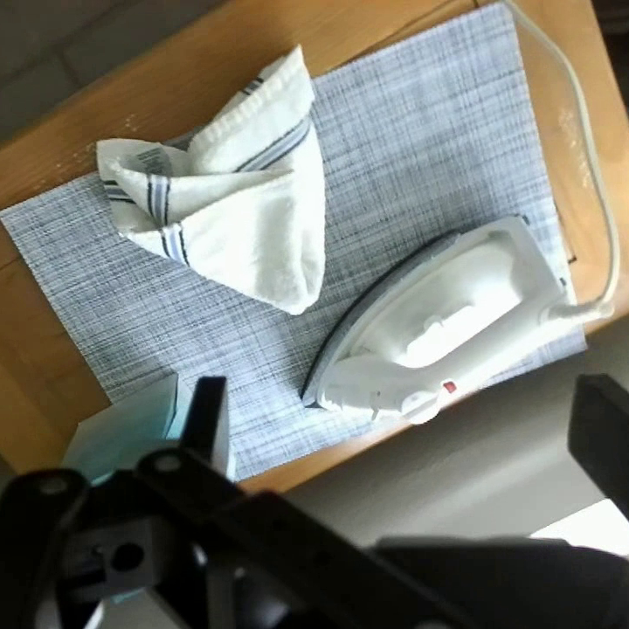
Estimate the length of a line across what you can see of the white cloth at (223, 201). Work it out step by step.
Actual size ≈ 16.8 cm
Endpoints: (118, 230), (322, 174)
Size in the image = √((322 − 118)² + (230 − 174)²) = 212 px
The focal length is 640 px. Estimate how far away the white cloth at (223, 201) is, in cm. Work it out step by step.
Distance = focal length × actual size / size in the image = 640 × 16.8 / 212 = 50.7 cm
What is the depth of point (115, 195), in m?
0.516
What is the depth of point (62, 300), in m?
0.566
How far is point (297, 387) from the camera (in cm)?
62.1
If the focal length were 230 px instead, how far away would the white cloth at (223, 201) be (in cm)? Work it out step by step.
Distance = focal length × actual size / size in the image = 230 × 16.8 / 212 = 18.2 cm
